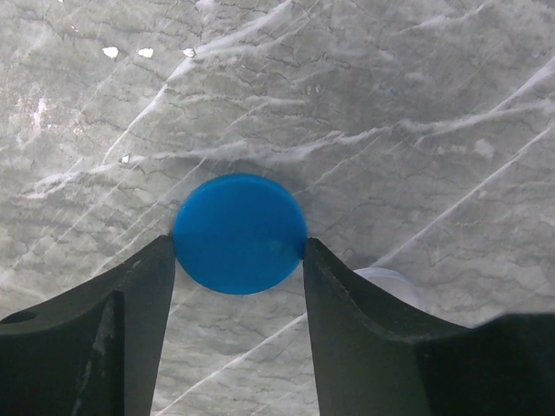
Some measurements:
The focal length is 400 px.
(1) Check whether the blue disc near <241, 226> sits less than 2 centimetres away from the jaw tips. Answer yes or no.
Solution: Yes.
